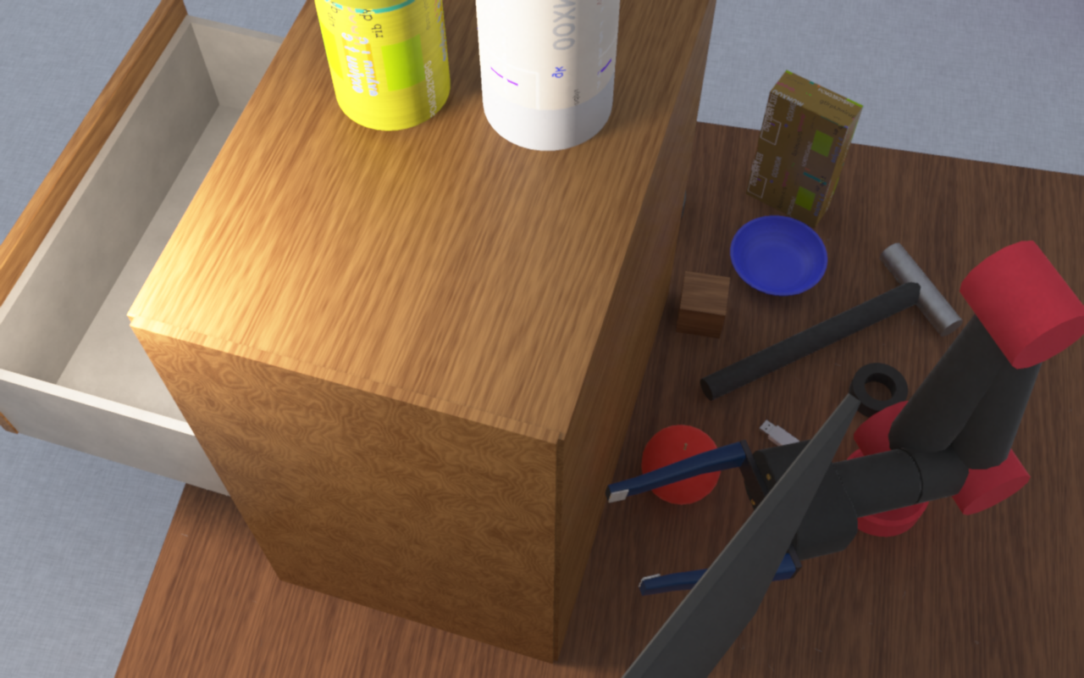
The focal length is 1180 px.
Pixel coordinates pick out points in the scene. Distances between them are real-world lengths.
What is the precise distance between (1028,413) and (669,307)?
38.1cm

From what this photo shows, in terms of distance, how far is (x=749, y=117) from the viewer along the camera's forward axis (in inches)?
89.45

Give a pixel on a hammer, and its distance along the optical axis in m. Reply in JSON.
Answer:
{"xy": [843, 325], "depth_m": 1.229}

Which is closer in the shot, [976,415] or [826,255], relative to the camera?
[976,415]

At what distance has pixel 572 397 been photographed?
690 millimetres

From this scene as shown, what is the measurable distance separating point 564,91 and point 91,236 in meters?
0.509

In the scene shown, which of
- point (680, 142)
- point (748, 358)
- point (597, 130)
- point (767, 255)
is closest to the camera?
point (597, 130)

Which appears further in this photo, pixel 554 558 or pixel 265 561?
pixel 265 561

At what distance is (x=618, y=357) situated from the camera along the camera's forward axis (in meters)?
0.883

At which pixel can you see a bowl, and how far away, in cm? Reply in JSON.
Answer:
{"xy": [778, 255], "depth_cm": 129.8}

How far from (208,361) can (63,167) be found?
359 millimetres

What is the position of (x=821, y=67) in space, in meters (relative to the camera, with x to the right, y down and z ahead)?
(0.552, -0.537, 2.337)

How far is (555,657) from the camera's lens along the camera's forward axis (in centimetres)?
106.7

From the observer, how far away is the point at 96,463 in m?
1.908

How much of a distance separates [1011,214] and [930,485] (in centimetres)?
46.3

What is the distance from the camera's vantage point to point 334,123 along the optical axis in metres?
0.796

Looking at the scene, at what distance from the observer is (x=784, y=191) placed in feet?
4.275

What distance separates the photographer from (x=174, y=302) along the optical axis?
2.374 ft

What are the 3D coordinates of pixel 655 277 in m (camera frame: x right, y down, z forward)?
(0.100, -0.054, 1.041)
